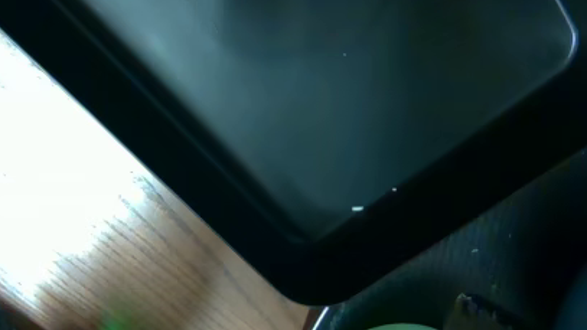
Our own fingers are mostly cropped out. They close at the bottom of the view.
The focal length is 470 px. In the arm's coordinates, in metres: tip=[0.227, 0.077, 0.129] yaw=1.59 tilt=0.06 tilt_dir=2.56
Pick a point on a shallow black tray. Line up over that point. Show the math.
Shallow black tray: pixel (320, 262)
Spot straight below the gripper: (216, 108)
Offset right in the picture: about 0.053 m
Offset up in the picture: about -0.080 m
Picture right, in the arm's axes = (cos(yaw), sin(yaw)) = (cos(1.59), sin(1.59)) = (-0.019, 1.000)
Picture up, in the arm's axes = (-sin(yaw), cos(yaw)) = (-1.000, -0.019)
Move = offset right * picture right + offset up * picture up = 0.053 * (-0.019, 1.000) + (-0.080) * (-1.000, -0.019) = (0.079, 0.055) m
Goal = tip + move = (0.227, 0.077) + (0.079, 0.055) = (0.306, 0.132) m
Distance to move = sqrt(0.079^2 + 0.055^2) = 0.096 m
Lined up before the move (within 0.02 m)? 0.096 >= 0.02, so no
